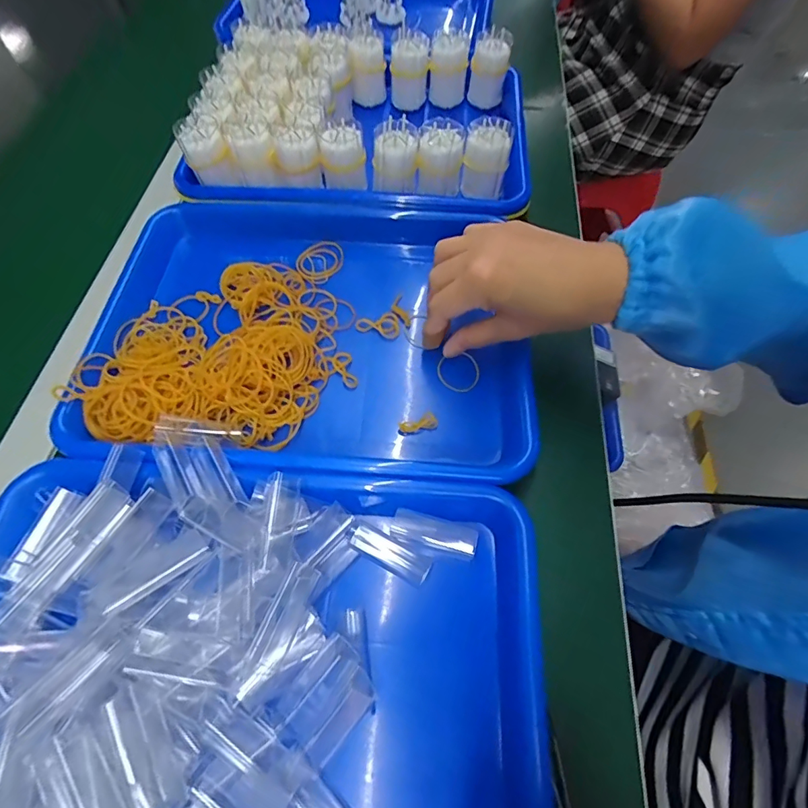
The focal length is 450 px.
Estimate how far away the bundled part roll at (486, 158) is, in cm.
41.3
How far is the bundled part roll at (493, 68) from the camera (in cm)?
50.2
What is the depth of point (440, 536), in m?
0.287
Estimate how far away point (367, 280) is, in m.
0.343
